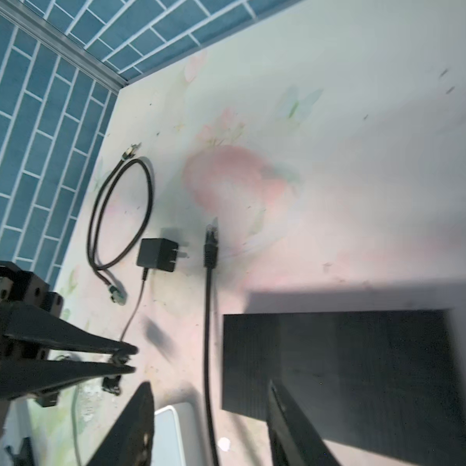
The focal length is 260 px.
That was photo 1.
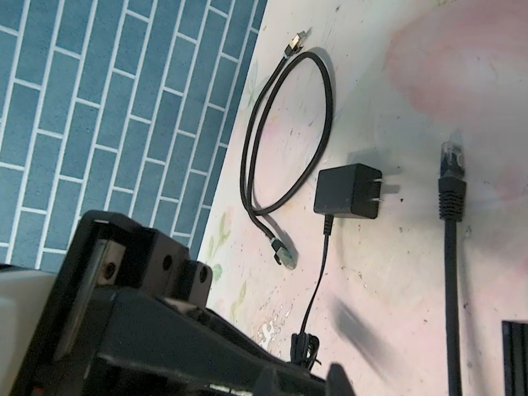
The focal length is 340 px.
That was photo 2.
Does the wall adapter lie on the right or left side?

right

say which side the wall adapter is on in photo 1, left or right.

left

